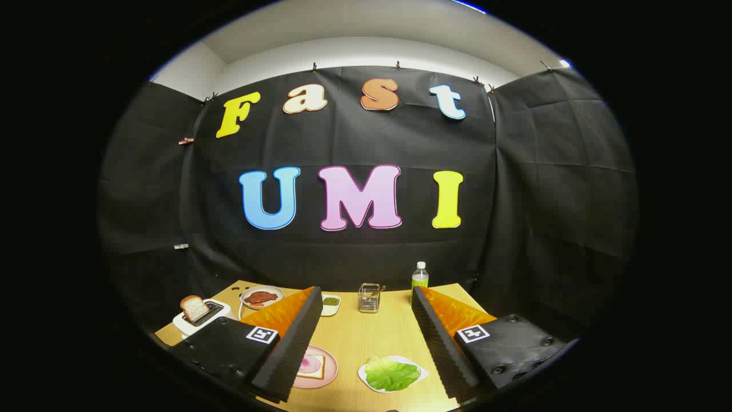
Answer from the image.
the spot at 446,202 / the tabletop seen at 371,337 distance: 0.710 meters
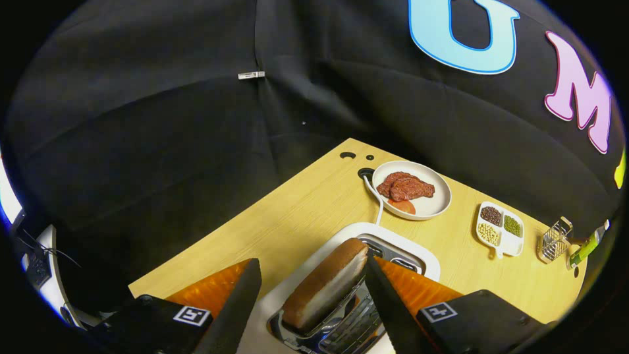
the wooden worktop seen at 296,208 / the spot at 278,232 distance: 0.075 meters
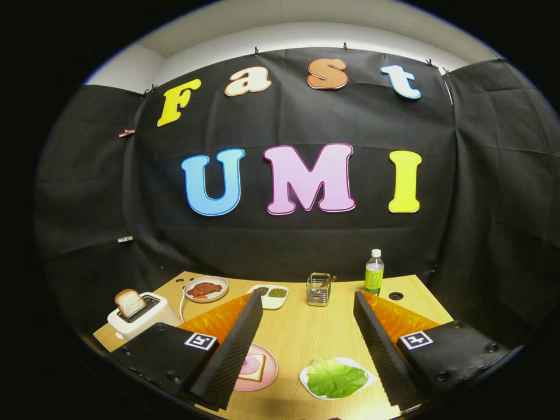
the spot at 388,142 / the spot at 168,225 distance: 1.149 meters
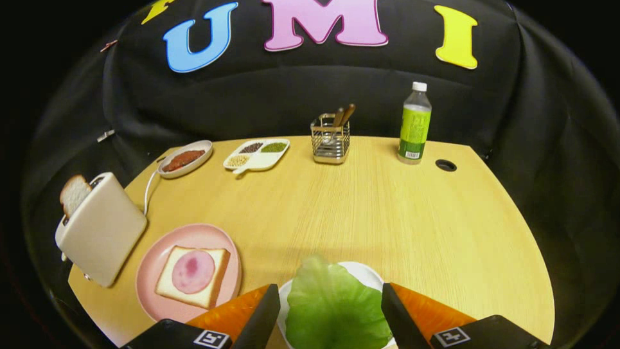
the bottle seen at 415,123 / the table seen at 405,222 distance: 0.236 meters
